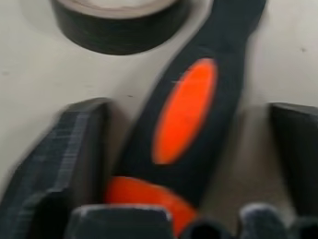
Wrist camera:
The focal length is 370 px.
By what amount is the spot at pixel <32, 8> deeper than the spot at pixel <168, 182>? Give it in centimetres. The spot at pixel <32, 8> is 3.7cm farther back.
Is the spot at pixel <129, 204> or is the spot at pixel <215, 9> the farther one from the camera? The spot at pixel <215, 9>.
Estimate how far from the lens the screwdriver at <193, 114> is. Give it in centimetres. 9.6cm from the camera.
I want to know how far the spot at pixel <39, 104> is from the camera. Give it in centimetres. About 10.6cm from the camera.
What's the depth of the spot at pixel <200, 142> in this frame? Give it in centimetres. Maybe 9.4cm.
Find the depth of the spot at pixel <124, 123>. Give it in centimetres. 10.3cm, roughly.
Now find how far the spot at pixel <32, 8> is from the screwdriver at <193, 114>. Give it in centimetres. The distance is about 6.8cm.
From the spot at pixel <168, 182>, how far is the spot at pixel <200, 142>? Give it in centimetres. approx 1.5cm
